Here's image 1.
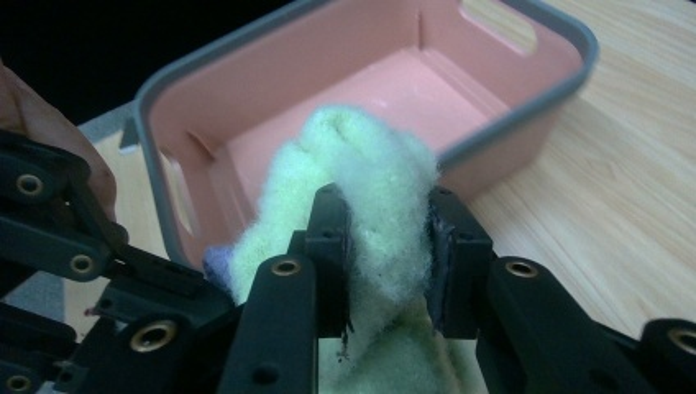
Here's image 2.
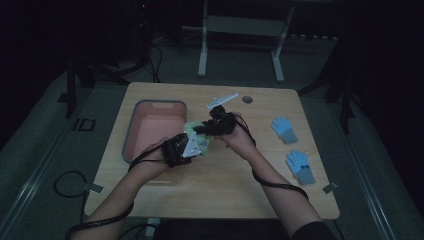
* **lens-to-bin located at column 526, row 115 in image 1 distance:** 19 centimeters
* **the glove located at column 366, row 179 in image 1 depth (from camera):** 9 centimeters
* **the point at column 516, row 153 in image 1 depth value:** 24 centimeters
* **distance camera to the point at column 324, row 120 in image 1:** 9 centimeters
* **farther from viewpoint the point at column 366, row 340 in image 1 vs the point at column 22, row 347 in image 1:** the point at column 22, row 347 in image 1
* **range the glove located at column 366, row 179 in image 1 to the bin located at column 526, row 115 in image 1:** 14 centimeters
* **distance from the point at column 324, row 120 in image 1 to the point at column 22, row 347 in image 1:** 11 centimeters
